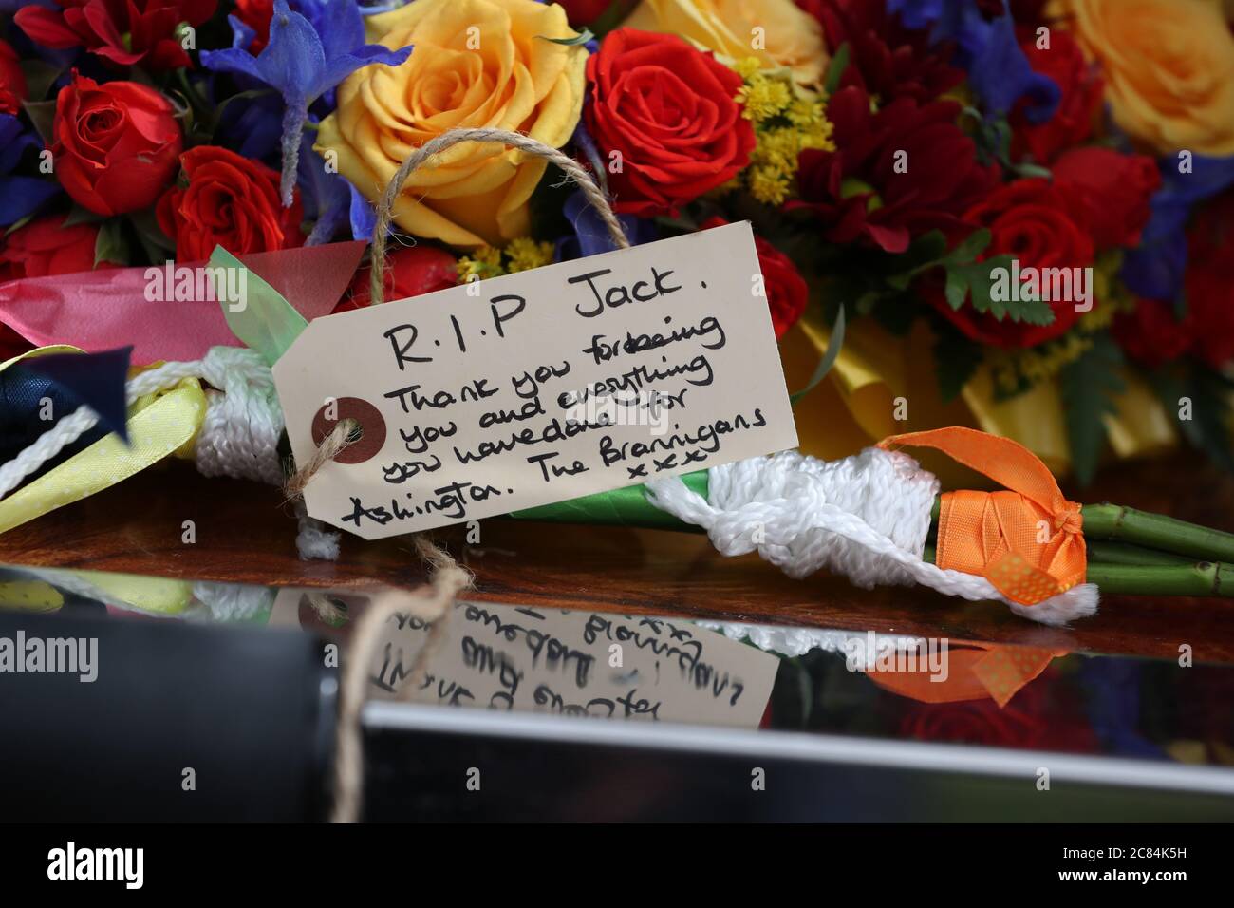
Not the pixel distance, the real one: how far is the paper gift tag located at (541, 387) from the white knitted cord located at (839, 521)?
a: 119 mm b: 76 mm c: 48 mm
b
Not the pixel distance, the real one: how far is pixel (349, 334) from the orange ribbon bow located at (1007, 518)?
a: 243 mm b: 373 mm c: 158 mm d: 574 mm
c
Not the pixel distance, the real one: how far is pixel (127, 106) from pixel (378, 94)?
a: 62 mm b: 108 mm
a
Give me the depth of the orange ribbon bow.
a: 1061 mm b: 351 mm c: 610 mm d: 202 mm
b
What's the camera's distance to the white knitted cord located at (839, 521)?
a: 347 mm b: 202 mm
a
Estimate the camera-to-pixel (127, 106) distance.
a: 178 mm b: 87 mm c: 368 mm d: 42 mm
c
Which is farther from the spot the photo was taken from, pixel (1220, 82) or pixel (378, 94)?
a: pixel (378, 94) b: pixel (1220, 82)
b
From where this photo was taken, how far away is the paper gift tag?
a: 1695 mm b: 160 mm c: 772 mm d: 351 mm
d
